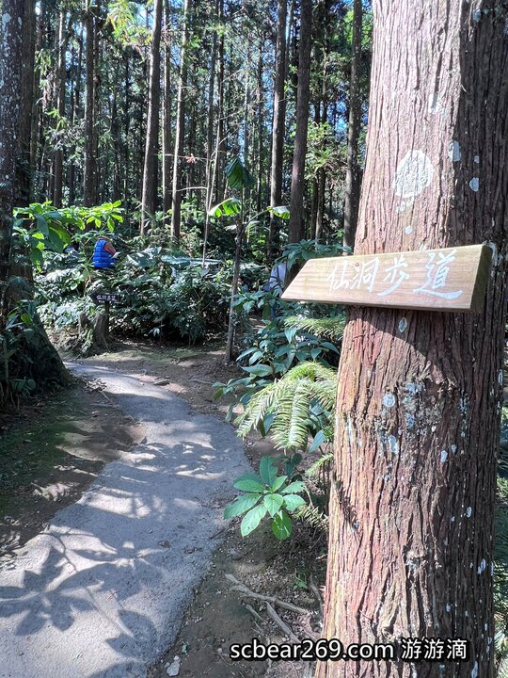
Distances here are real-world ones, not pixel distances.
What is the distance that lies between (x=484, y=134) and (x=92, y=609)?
298cm

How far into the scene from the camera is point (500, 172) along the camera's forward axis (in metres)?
1.19

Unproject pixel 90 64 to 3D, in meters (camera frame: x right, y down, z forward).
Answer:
(-4.45, -7.48, 11.70)

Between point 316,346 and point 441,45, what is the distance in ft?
7.68

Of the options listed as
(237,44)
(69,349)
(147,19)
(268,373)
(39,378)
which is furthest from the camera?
(237,44)

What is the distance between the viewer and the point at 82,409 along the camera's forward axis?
17.8 feet

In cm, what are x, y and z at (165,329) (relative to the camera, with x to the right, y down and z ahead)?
(-195, -22, 944)

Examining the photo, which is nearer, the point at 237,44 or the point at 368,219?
the point at 368,219

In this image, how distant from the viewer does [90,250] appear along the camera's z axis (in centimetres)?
1267

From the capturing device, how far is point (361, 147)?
14445mm

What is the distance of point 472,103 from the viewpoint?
1160 mm

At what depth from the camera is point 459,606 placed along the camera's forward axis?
1241 mm

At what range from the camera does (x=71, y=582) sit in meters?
2.70

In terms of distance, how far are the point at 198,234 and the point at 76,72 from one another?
13527mm

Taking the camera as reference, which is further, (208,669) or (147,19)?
(147,19)

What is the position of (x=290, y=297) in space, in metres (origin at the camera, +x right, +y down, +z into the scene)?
(0.12, -0.14, 1.46)

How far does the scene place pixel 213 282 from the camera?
32.1 feet

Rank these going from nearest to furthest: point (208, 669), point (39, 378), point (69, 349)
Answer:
point (208, 669), point (39, 378), point (69, 349)

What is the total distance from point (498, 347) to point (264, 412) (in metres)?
1.17

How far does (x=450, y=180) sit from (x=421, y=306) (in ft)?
1.23

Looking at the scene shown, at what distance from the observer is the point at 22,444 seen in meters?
4.31

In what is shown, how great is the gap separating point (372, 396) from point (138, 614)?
7.09ft

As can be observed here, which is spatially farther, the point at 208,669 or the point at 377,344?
the point at 208,669
